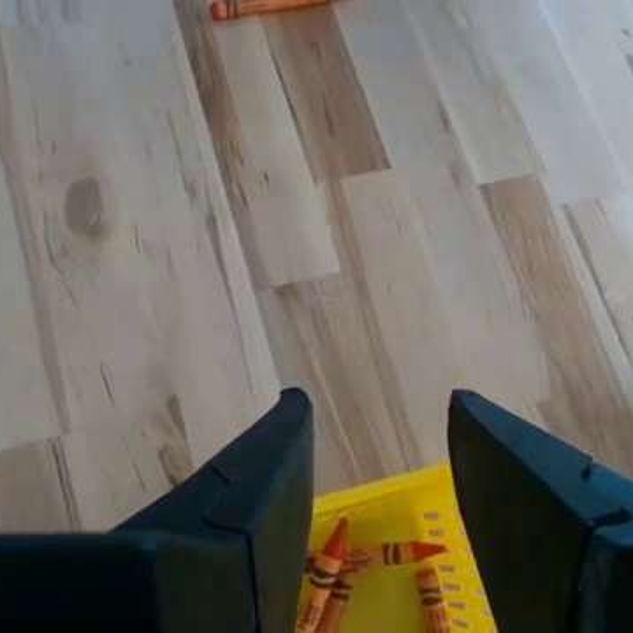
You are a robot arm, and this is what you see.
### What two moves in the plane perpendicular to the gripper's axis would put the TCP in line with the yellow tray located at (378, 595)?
Right 0.007 m; down 0.134 m.

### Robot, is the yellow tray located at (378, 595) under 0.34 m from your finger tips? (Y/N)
Y.

